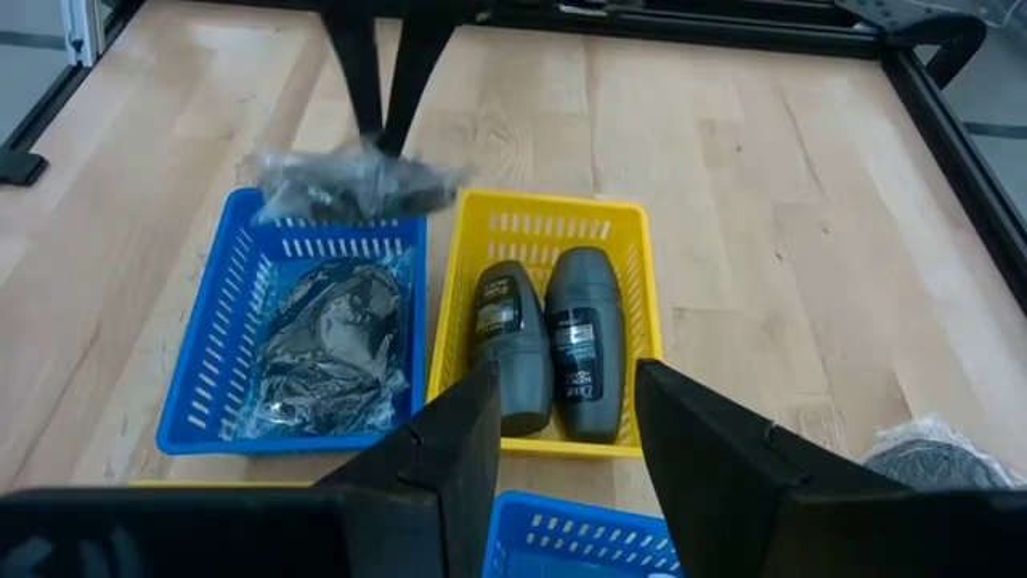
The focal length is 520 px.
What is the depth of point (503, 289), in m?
0.304
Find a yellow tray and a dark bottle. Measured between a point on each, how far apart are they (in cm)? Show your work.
Yellow tray: pixel (515, 225), depth ≈ 32.3 cm
Dark bottle: pixel (507, 339), depth ≈ 27.5 cm
Gap in the image plane ≈ 6.6 cm
Depth gap = 32.3 - 27.5 = 4.8 cm
Total distance = √(gap in the image plane² + depth gap²) = √(6.6² + 4.8²) = 8.2 cm
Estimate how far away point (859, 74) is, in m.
0.507
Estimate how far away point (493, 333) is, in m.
0.280
